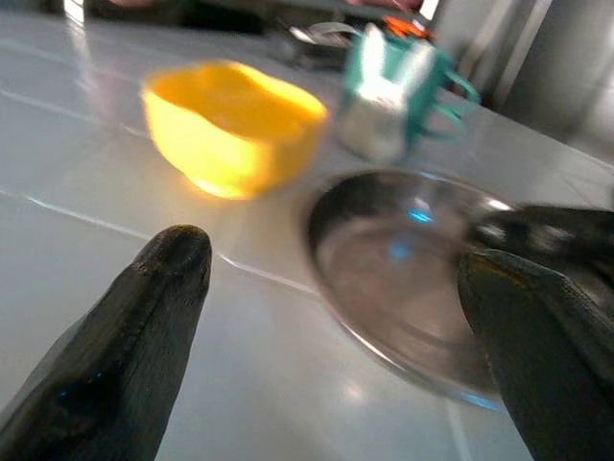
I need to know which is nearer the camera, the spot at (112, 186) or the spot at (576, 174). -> the spot at (112, 186)
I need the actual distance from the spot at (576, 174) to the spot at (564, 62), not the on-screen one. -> around 49.5 centimeters
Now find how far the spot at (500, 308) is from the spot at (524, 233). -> around 15.5 centimeters
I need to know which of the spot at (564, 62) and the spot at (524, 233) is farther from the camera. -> the spot at (564, 62)
